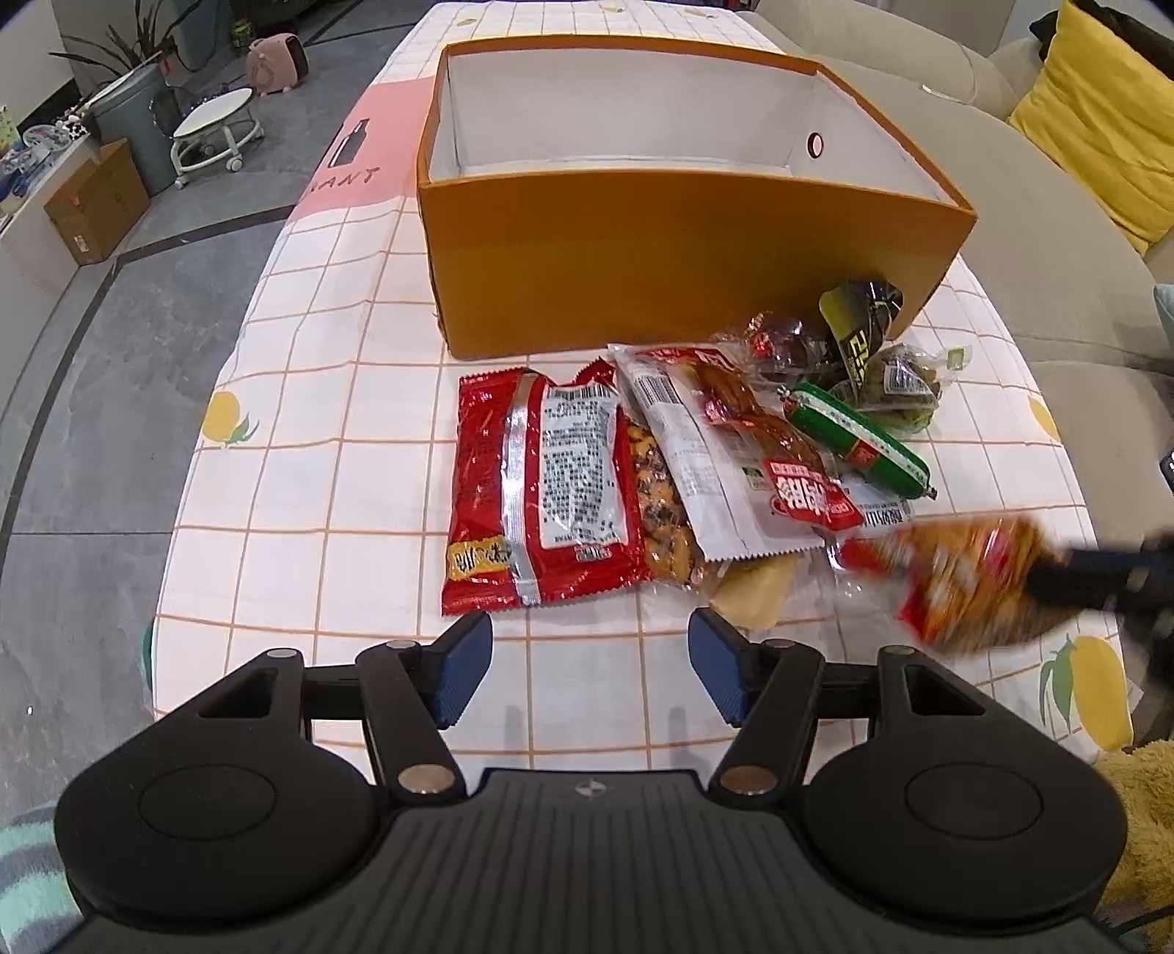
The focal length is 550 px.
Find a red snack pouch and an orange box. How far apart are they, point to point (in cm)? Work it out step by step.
Red snack pouch: pixel (544, 525), depth ≈ 21.7 cm
Orange box: pixel (637, 190), depth ≈ 20.5 cm
Difference in the image plane ≈ 14.4 cm
Depth difference = 21.7 - 20.5 = 1.2 cm
Distance = √(difference in the image plane² + depth difference²) = √(14.4² + 1.2²) = 14.4 cm
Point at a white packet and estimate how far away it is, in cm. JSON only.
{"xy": [715, 465], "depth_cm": 22.8}
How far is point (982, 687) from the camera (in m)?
0.22
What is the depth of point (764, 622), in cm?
21.4
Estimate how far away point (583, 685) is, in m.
0.22
